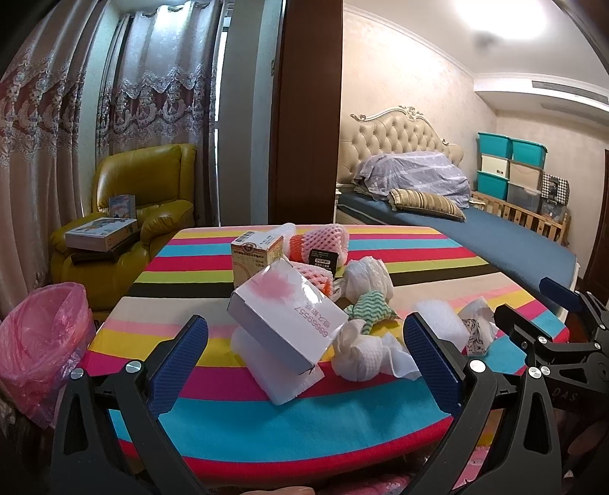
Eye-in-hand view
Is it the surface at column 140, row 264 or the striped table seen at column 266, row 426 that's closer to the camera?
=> the striped table seen at column 266, row 426
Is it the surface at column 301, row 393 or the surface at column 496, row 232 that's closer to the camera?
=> the surface at column 301, row 393
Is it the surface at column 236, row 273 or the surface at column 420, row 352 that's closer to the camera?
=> the surface at column 420, row 352
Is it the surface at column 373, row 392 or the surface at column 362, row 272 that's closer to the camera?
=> the surface at column 373, row 392
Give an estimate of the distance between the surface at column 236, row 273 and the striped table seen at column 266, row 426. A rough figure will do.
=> 19cm
